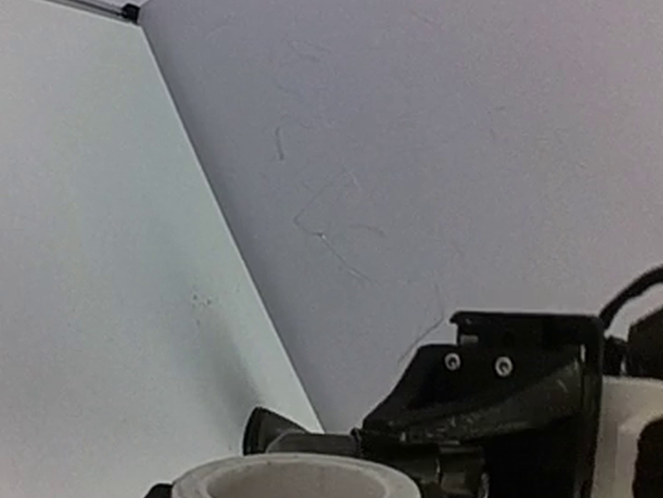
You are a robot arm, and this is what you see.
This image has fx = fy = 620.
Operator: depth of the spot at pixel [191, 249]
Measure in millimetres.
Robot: 765 millimetres
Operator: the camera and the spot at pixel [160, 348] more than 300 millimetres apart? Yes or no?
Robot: Yes
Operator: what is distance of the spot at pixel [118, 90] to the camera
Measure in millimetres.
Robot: 744 millimetres
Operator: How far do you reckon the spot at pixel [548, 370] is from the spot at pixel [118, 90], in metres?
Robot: 0.686 metres
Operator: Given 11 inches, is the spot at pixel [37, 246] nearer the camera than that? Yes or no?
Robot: No
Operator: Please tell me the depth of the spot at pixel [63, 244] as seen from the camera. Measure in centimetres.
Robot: 55.2 centimetres
